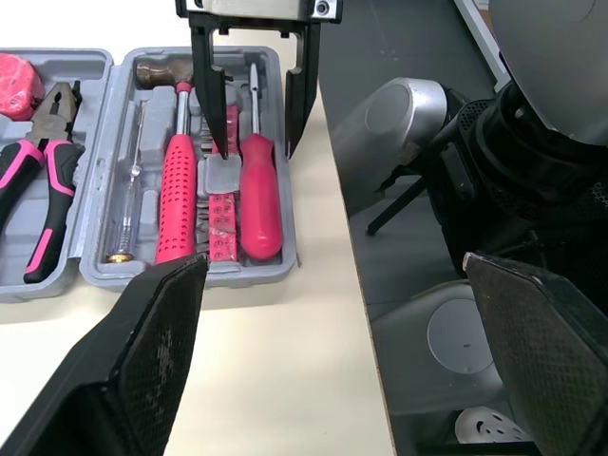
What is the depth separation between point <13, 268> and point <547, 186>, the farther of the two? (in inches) 2.3 inches.
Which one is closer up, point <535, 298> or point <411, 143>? Point <535, 298>.
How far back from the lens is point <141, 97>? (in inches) 10.7 inches.
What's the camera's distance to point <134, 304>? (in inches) 2.7 inches.
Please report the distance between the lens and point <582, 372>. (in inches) 2.4 inches.
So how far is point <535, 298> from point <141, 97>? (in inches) 11.1 inches.
